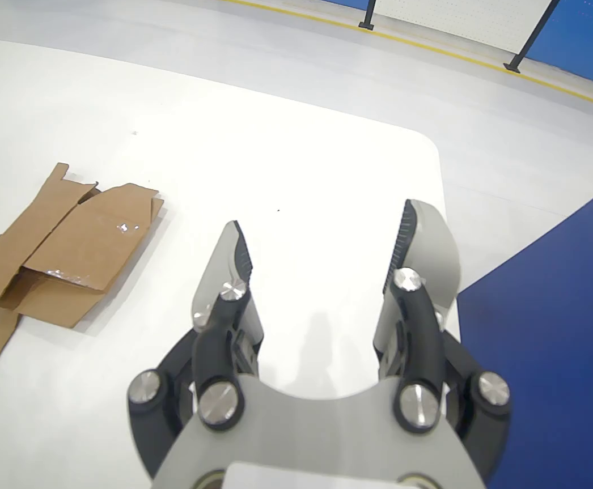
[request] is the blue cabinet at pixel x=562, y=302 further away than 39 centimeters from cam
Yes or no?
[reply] No.
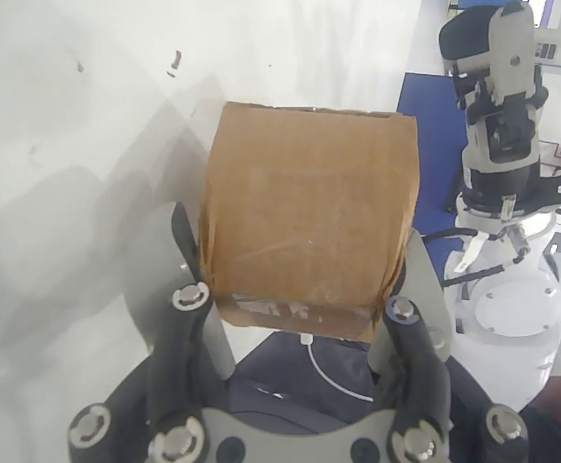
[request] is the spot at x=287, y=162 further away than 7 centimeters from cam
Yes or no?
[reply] Yes.
